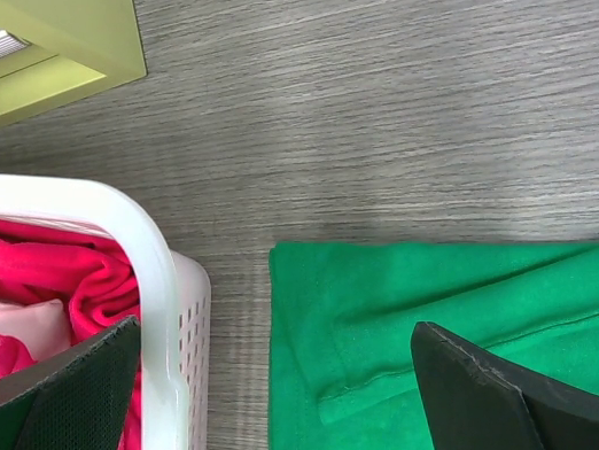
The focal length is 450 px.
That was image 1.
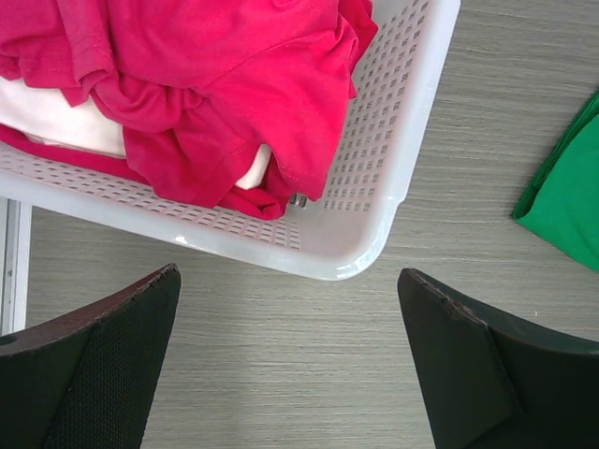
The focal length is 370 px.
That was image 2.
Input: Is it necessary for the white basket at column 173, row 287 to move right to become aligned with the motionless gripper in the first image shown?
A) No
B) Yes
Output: B)
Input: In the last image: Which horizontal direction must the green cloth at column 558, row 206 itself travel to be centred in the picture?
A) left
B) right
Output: A)
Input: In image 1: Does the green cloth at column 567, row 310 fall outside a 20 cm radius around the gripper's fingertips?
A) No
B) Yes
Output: A)
